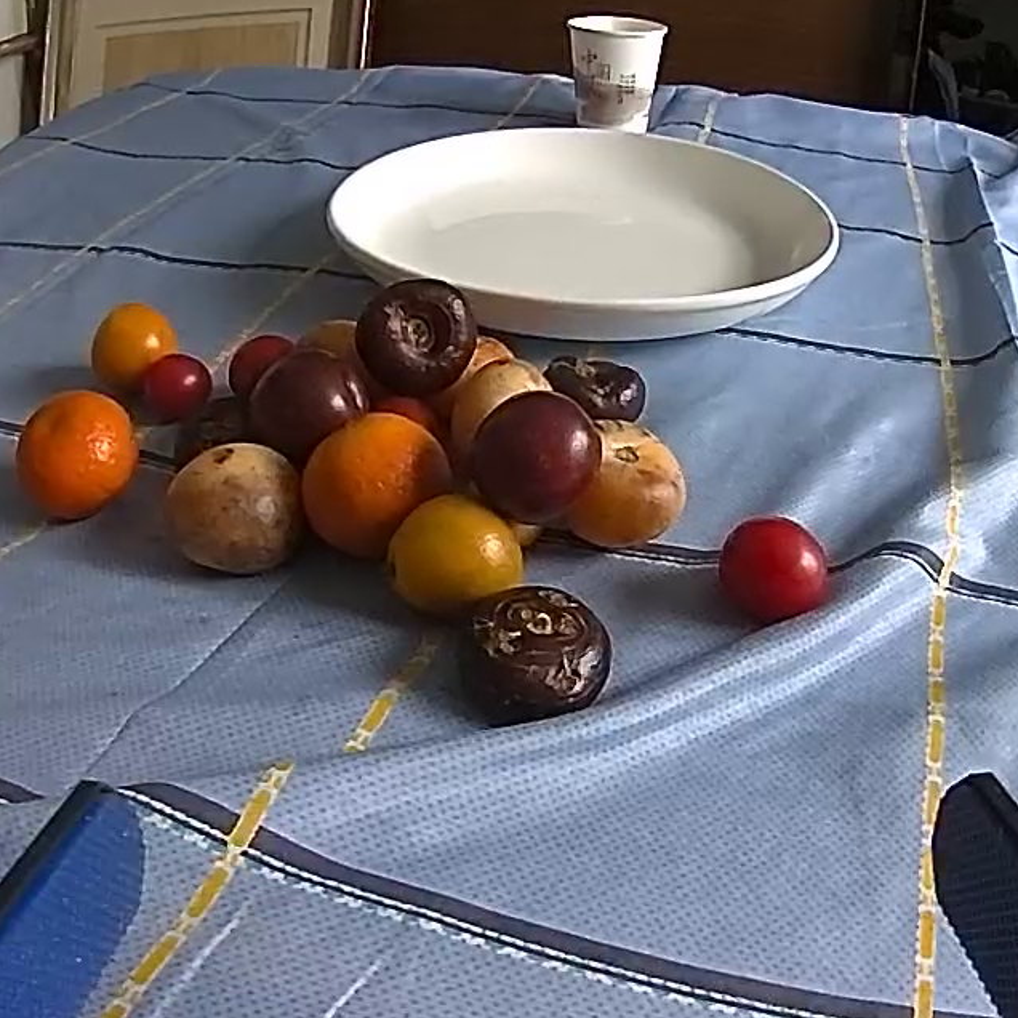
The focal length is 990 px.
<question>Would a 0.09 metres slot accommodate the dark fruit at column 532, row 650 widthwise? (Y/N)</question>
<answer>Y</answer>
<question>Which one is deeper in the image, the paper cup or the white plate?</question>
<answer>paper cup</answer>
<question>What's the camera's distance to the dark fruit at column 532, row 650 in m? Number only.</question>
<answer>0.254</answer>
